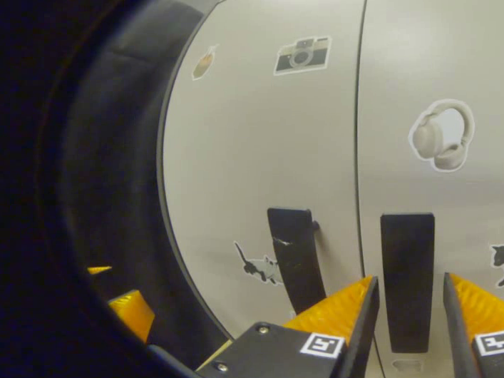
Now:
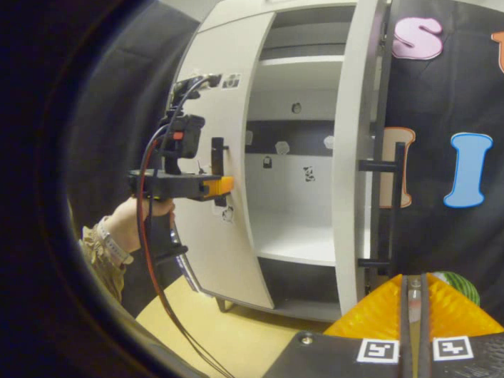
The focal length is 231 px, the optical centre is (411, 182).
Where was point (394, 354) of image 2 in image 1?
on the gripper
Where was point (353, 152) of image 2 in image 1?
moved
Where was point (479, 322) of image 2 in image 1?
on the gripper
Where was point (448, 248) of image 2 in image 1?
out of view
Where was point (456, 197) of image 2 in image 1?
out of view
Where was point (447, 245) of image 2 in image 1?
out of view
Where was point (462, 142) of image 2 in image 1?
out of view
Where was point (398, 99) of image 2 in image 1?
out of view
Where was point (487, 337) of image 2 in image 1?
on the gripper
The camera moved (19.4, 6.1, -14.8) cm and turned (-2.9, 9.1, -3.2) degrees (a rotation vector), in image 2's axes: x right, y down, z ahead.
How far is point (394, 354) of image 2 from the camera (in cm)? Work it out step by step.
Same point in image 1: it moves with the camera, so can't triangulate
Depth: about 5.7 cm
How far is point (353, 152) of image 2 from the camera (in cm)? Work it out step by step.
Same point in image 1: it moved, so can't triangulate
Depth: about 11.7 cm
